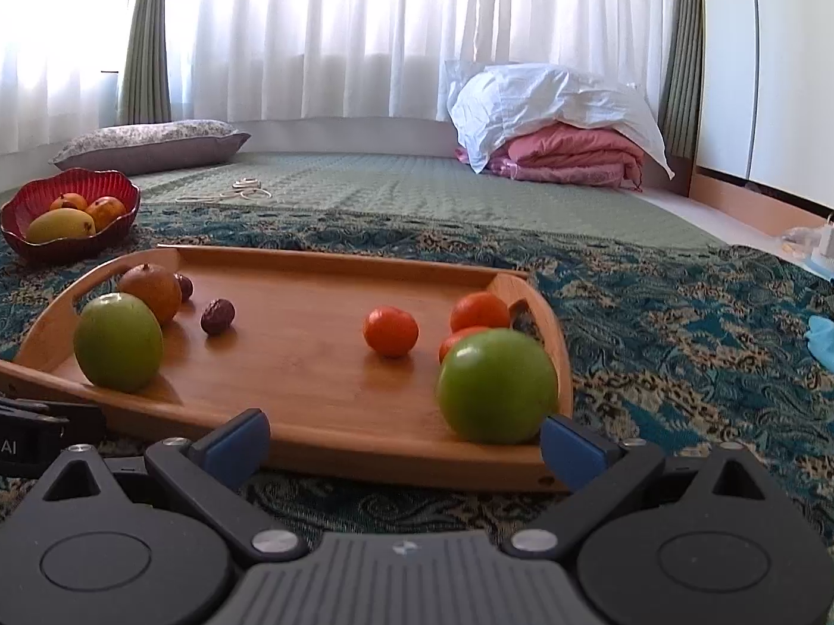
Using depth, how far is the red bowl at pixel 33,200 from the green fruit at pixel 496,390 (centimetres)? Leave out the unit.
67.0
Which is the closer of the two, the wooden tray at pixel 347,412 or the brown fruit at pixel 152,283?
wooden tray
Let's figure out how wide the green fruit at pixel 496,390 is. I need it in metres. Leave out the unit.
0.056
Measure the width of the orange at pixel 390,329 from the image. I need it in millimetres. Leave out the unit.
34
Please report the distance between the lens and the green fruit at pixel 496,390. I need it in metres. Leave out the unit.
0.188
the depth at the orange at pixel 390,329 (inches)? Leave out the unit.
10.8
